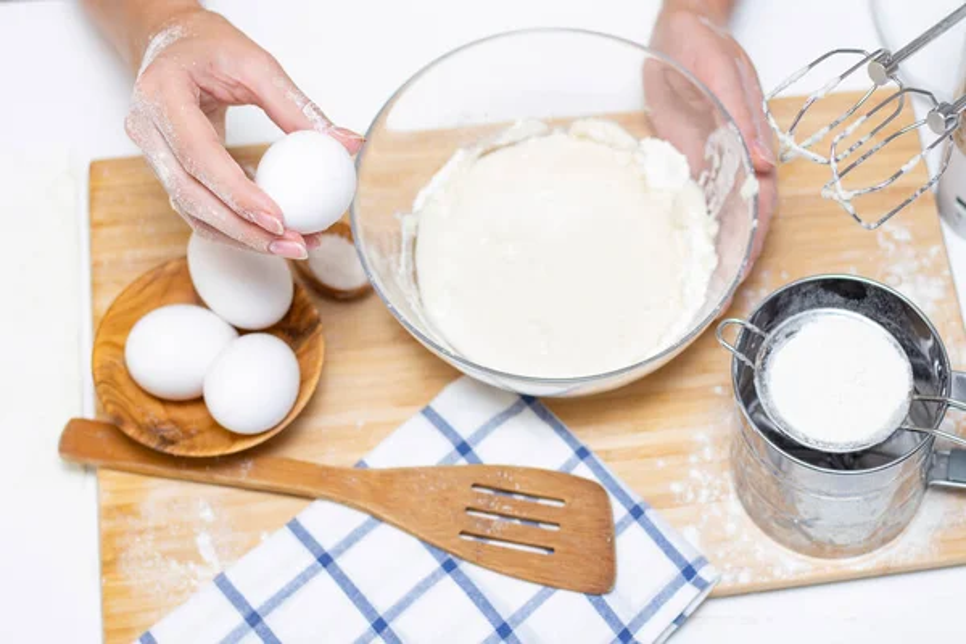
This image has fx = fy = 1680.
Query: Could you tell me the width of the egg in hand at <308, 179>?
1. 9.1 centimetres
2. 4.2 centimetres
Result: 2
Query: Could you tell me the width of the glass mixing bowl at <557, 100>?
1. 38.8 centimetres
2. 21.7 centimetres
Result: 2
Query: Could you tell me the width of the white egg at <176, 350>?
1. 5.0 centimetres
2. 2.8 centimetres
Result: 1
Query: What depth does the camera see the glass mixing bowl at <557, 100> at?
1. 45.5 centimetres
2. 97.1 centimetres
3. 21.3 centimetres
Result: 2
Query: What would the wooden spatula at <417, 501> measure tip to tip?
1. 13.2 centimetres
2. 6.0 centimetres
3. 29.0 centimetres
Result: 3
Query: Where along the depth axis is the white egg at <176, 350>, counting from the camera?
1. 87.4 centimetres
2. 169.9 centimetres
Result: 1
